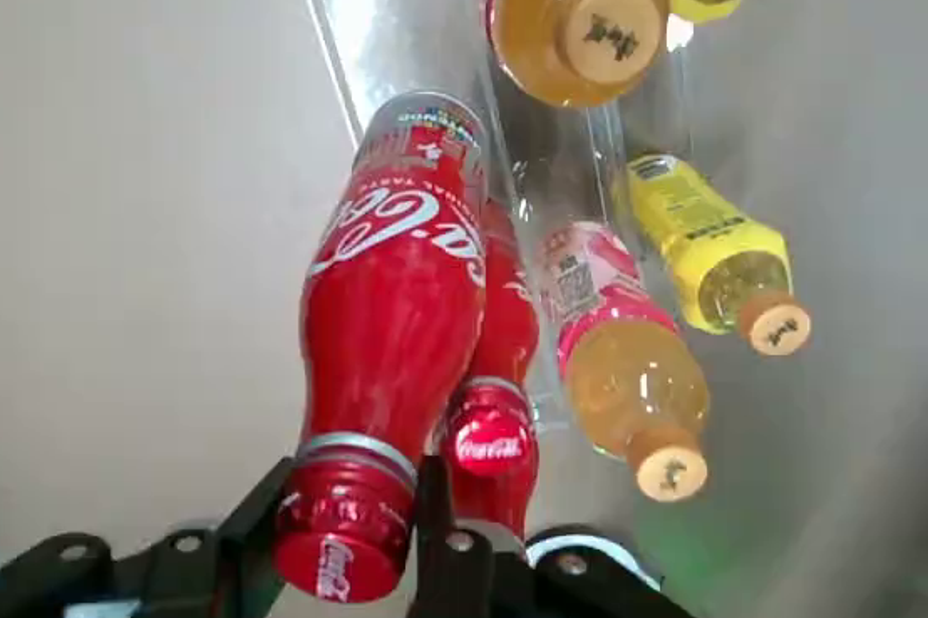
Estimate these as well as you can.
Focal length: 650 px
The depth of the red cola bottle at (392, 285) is 15.9 cm.
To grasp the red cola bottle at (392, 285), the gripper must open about 4.4 cm.
